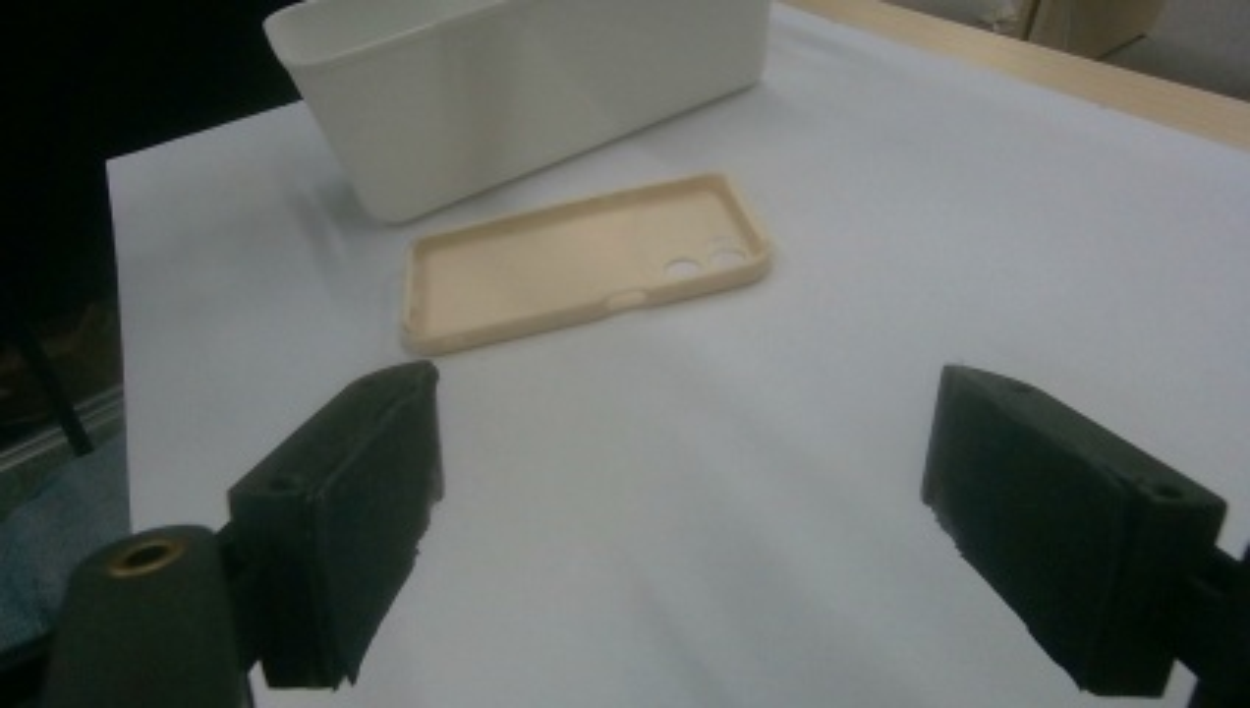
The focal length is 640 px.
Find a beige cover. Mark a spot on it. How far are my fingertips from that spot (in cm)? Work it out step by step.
Where the fingertips would meet: at (674, 391), depth ≈ 11.2 cm
Beige cover: at (591, 266), depth ≈ 30.4 cm
Forward = object depth − fingertip depth = 30.4 − 11.2 = 19.2 cm
Right of the fingertips ≈ -2.4 cm
Down from the fingertips ≈ -4.8 cm
Total distance = √(forward² + right² + down²) = √(19.2² + (-2.4)² + (-4.8)²) = 19.9 cm
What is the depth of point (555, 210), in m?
0.329
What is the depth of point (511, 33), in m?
0.311
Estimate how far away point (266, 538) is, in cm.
6.3
